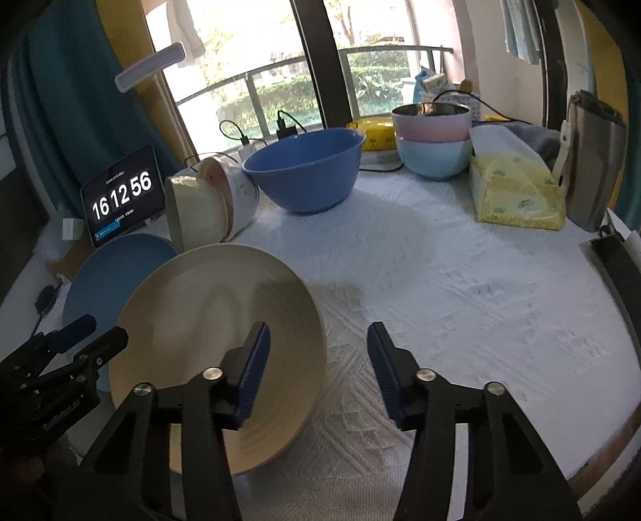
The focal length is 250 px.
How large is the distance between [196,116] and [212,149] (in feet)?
1.13

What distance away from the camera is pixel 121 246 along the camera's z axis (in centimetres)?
24.2

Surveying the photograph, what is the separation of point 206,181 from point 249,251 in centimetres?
14.7

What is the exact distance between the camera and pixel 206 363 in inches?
7.07

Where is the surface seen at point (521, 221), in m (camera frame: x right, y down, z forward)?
(0.227, -0.045, 0.201)

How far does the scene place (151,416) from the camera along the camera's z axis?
0.05 metres

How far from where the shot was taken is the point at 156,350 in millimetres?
178

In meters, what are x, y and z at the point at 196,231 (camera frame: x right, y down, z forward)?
(-0.136, -0.035, 0.253)

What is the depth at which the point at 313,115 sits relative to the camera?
69.53 inches

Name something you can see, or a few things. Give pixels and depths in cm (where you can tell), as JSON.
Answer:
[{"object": "phone", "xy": [617, 256]}, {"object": "tissue pack", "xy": [517, 192], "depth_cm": 19.4}, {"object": "steel flask", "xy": [592, 160]}, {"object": "cream plate", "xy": [208, 336], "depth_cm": 19.5}]

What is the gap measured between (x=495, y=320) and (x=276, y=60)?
6.736ft

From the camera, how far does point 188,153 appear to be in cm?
47.5

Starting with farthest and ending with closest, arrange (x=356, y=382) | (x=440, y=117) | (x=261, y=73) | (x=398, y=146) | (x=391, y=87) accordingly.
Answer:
(x=391, y=87) > (x=261, y=73) > (x=398, y=146) > (x=440, y=117) > (x=356, y=382)

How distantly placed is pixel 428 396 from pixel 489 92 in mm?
2484

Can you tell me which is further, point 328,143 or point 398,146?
point 328,143

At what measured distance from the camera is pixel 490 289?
0.17 m

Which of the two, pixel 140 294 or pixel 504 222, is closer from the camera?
pixel 140 294

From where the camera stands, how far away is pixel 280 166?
35.5 centimetres
